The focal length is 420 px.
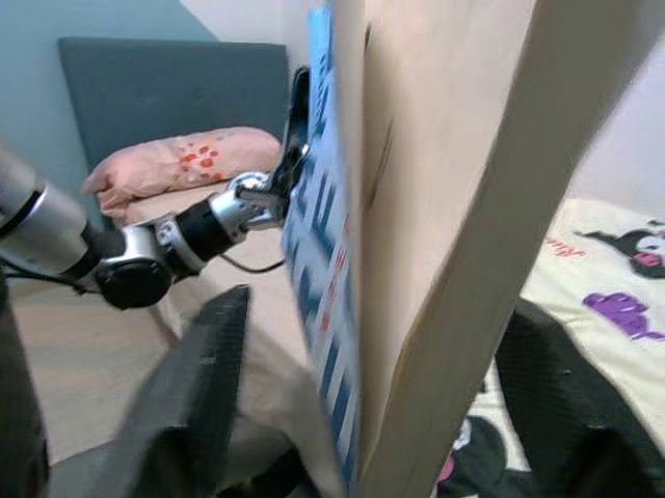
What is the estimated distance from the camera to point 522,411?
0.275 ft

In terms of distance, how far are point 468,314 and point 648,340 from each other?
71.2cm

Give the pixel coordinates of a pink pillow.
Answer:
[177, 162]

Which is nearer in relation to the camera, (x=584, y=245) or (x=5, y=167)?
(x=5, y=167)

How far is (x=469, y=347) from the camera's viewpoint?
0.257 feet

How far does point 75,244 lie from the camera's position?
36.1 cm

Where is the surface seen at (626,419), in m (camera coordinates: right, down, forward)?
(0.047, 0.028, 0.067)

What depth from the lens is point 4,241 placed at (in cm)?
32.0

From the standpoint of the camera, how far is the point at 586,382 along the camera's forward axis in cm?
7.3

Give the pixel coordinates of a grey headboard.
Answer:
[156,83]

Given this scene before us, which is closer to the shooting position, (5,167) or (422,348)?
(422,348)

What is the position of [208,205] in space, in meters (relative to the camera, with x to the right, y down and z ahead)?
(-0.121, -0.038, 0.407)

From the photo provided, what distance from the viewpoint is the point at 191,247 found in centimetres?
40.8

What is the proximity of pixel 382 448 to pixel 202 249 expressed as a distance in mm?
359

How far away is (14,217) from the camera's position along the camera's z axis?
12.31 inches

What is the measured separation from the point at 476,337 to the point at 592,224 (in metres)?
1.052

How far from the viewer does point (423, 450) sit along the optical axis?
8.4 cm

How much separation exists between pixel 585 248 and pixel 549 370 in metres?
0.944

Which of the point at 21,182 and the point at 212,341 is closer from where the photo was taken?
the point at 212,341
